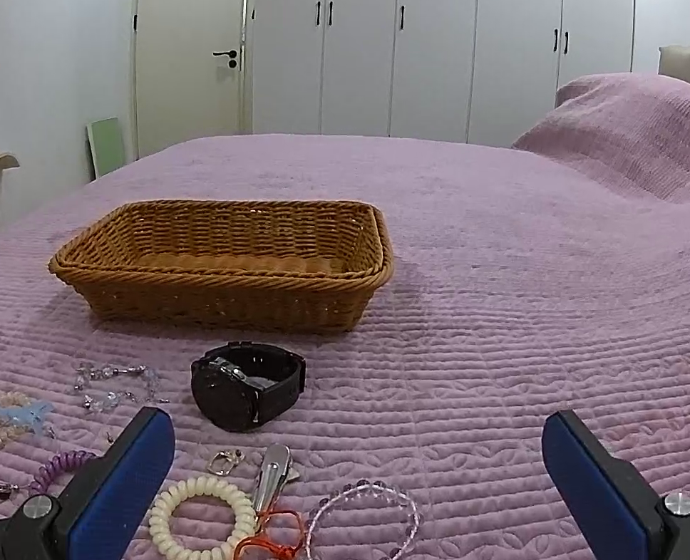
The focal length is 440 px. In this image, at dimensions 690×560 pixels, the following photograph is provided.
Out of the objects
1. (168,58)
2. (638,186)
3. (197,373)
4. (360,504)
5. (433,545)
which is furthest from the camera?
(168,58)

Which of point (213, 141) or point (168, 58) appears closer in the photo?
point (213, 141)

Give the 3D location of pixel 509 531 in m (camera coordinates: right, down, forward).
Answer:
(0.081, 0.126, 0.182)

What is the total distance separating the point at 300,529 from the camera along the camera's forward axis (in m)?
0.179

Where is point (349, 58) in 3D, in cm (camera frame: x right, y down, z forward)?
(1.6, -111.1, 200.6)

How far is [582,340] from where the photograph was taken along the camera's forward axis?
34.4cm

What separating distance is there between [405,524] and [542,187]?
917 mm

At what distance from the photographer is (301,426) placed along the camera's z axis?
0.254 meters

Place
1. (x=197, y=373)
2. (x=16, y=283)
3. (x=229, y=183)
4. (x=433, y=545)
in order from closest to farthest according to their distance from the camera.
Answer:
(x=433, y=545), (x=197, y=373), (x=16, y=283), (x=229, y=183)

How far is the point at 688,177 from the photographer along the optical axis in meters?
0.818

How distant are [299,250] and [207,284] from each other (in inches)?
6.94

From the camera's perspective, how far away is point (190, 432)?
24.2 centimetres

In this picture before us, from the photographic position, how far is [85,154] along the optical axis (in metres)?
2.244

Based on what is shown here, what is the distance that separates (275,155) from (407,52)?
130.8cm

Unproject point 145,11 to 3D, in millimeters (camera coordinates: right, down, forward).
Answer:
(-1369, -1819, 2336)

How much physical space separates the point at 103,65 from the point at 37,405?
2.768 meters

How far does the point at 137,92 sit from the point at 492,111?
7.526ft

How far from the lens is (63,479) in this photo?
0.191m

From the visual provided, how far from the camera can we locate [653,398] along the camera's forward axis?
0.268m

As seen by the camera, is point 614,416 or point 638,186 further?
point 638,186

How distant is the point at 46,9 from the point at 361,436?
2.543 m

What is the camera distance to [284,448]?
0.740ft

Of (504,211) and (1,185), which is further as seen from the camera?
(1,185)
